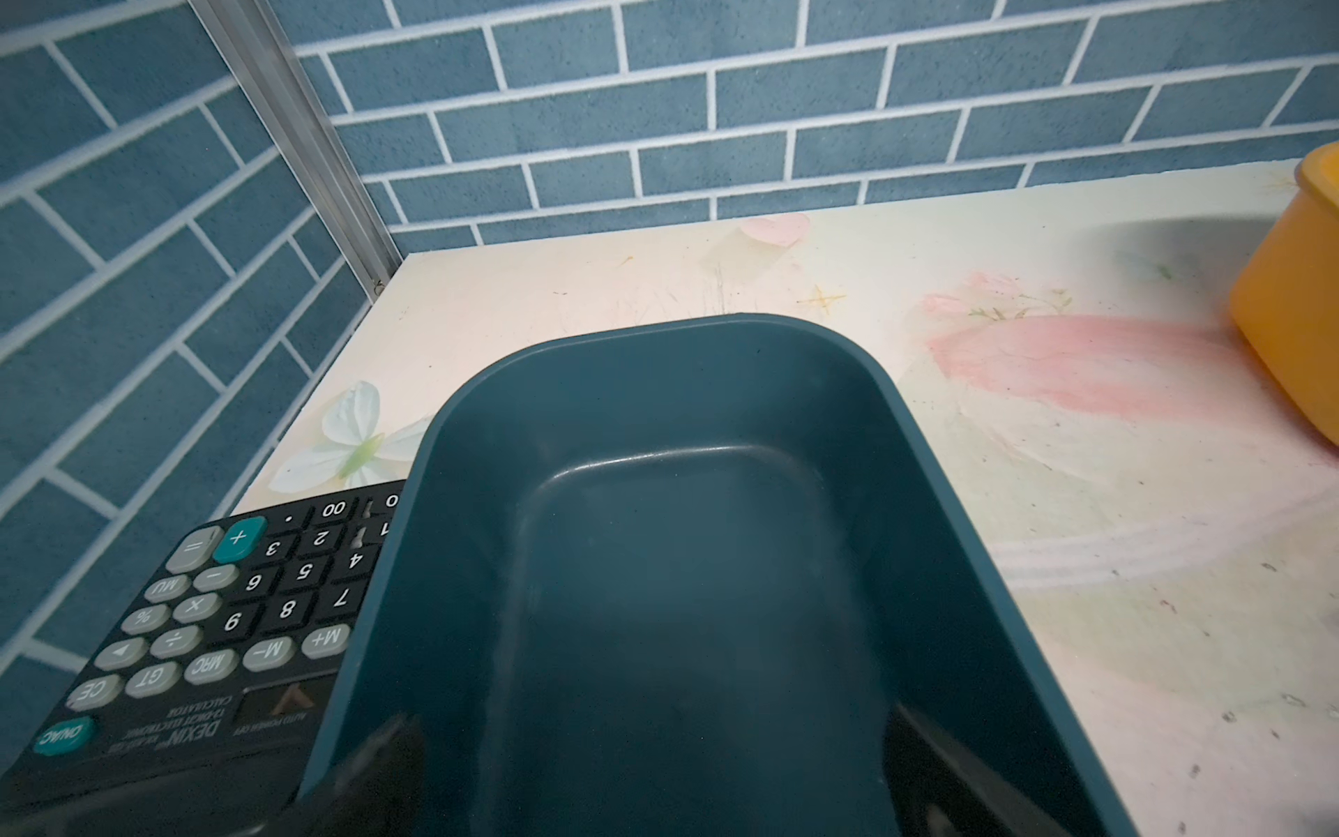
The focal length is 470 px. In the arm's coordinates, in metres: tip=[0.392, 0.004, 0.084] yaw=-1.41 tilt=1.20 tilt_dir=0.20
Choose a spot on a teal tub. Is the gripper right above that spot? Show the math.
Teal tub: at (653, 347)
Where the gripper would land: (677, 778)
Gap right in the picture ≈ -0.002 m
Gap up in the picture ≈ 0.136 m
Picture right, in the arm's axes = (cos(yaw), sin(yaw)) = (cos(-1.41), sin(-1.41)) = (0.160, -0.987)
Picture up, in the arm's axes = (-sin(yaw), cos(yaw)) = (0.987, 0.160)
Move = gap right · picture right + gap up · picture up = -0.002 · (0.160, -0.987) + 0.136 · (0.987, 0.160) = (0.134, 0.024) m
Target = tip + move = (0.392, 0.004) + (0.134, 0.024) = (0.526, 0.028) m
Length of the move = √(0.134² + 0.024²) = 0.136 m
Lined up (within 0.02 m)? 0.136 ≥ 0.02, so no
